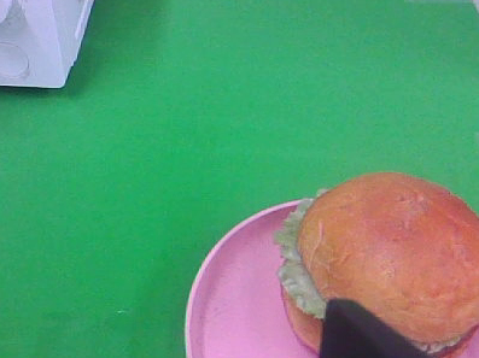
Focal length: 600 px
Teleop here — fingers closer to the round button seen at (6, 57) or the burger?
=> the burger
